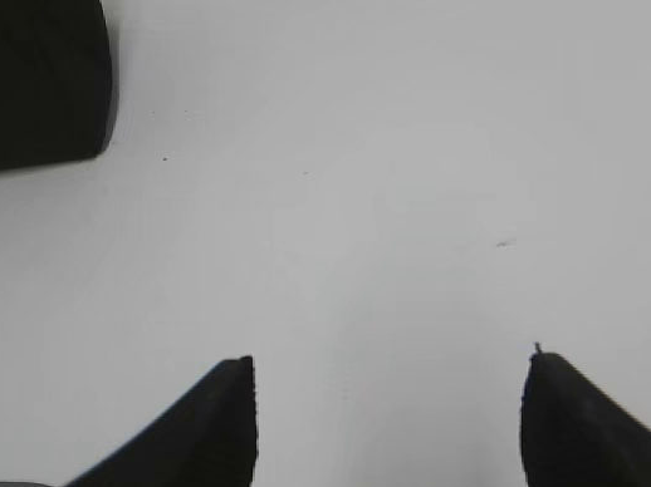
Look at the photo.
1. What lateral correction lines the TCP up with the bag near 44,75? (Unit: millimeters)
204 millimeters left
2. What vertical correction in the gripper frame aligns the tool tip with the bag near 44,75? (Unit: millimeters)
29 millimeters up
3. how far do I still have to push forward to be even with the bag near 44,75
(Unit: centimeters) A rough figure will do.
roughly 30 centimeters
